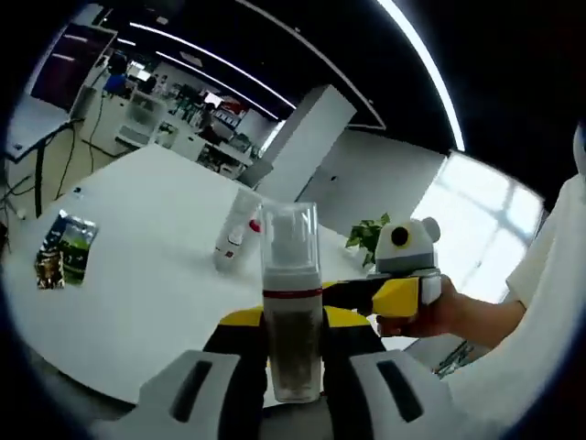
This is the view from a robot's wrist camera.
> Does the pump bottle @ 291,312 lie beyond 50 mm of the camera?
yes
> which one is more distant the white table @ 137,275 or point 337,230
point 337,230
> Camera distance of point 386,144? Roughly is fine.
~309 cm
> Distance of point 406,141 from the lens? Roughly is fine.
~279 cm
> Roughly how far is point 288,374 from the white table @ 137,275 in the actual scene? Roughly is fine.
~31 cm
